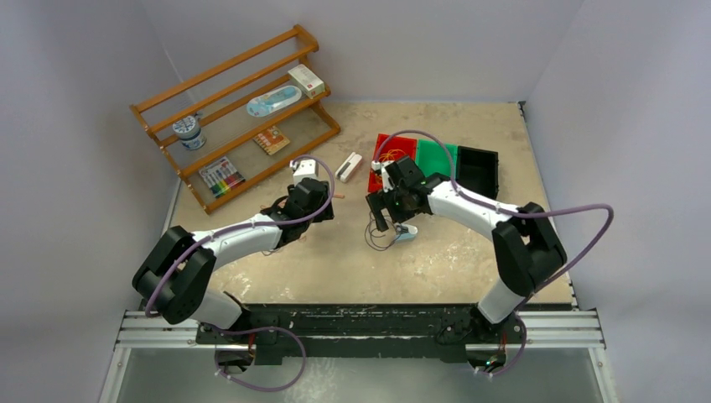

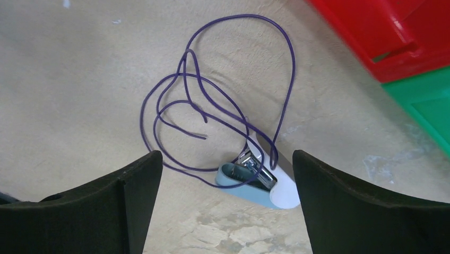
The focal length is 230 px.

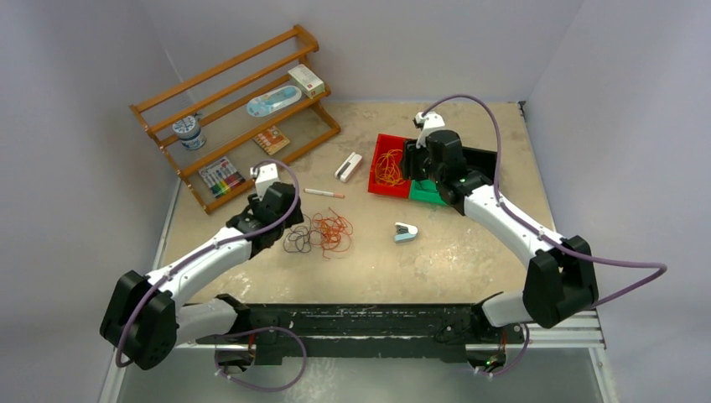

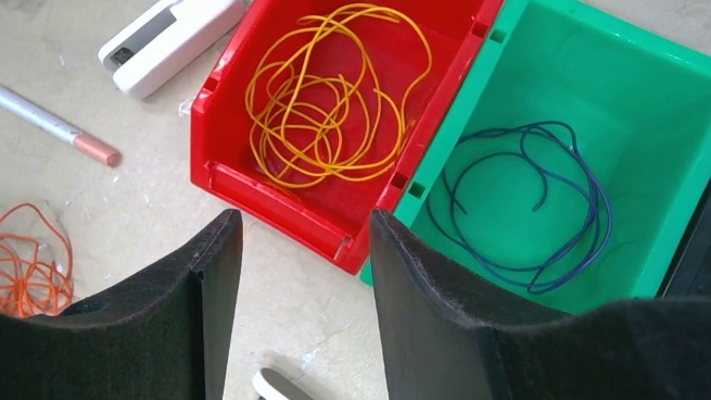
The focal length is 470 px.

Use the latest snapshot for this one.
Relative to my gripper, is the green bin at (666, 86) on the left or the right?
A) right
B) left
A) right
